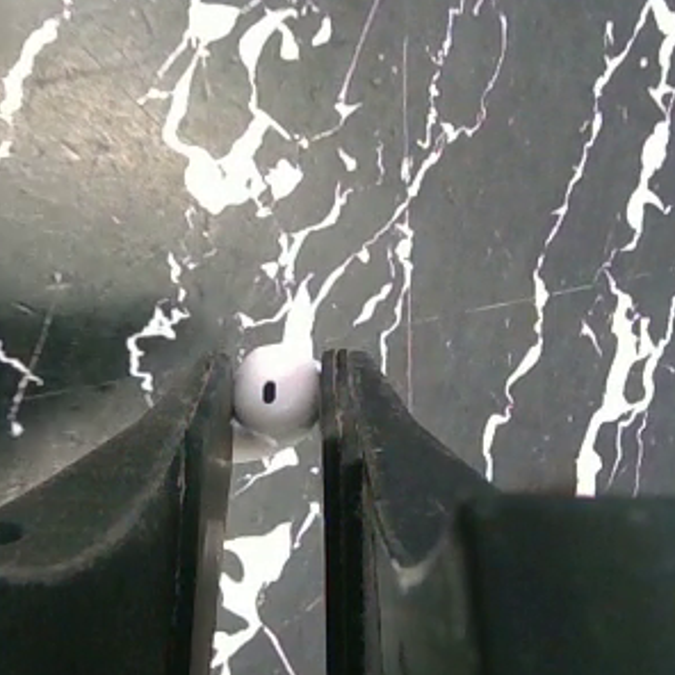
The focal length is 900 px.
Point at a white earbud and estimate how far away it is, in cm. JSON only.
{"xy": [277, 377], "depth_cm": 14.4}
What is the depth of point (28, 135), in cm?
15.6
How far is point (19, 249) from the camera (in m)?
0.158
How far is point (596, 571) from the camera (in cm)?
3.2
